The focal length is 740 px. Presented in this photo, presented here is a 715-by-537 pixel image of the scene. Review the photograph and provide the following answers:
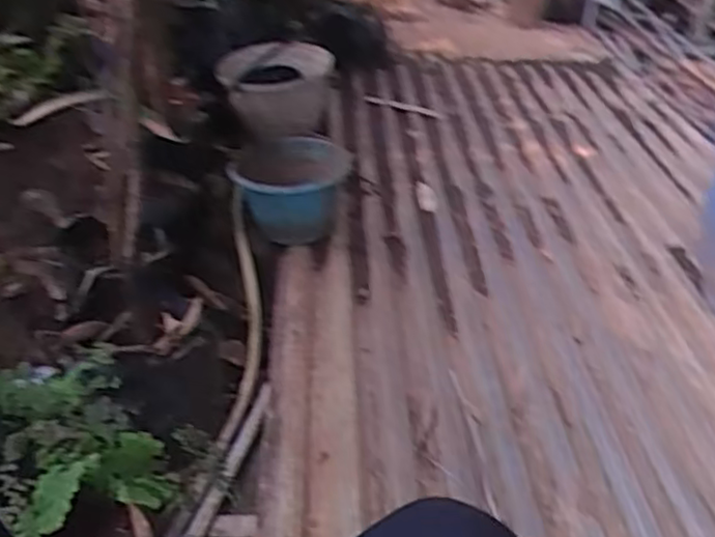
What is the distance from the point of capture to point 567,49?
259.6 centimetres

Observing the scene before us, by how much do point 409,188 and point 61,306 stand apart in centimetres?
80.5

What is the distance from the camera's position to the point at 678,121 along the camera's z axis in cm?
214.8

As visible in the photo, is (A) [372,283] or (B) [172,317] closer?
(B) [172,317]

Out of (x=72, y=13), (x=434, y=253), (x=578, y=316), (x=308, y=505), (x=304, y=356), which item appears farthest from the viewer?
(x=72, y=13)

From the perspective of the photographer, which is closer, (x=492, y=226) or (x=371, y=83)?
(x=492, y=226)

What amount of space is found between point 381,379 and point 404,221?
0.488m

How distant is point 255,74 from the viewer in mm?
1851

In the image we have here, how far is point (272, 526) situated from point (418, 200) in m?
0.936

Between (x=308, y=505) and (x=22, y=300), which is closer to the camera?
(x=308, y=505)

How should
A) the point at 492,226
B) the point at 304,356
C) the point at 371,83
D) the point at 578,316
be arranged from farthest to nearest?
the point at 371,83
the point at 492,226
the point at 578,316
the point at 304,356

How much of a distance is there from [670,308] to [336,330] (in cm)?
64.8

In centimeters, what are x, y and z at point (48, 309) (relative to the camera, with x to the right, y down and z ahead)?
(-55.5, 7.3, 132.8)

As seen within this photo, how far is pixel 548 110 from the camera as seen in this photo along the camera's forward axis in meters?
2.179

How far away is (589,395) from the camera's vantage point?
120.8cm

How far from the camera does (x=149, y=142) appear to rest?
147.2cm

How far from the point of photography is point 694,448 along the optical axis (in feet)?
3.759

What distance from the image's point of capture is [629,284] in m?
1.488

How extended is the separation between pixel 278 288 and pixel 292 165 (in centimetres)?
26.9

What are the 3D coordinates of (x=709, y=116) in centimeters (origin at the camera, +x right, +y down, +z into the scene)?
(99.5, -43.0, 209.3)

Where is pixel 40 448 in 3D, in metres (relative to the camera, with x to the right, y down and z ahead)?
(-0.354, 0.201, 0.827)

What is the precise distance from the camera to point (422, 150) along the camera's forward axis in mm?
1919

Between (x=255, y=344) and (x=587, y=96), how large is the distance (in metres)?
1.496
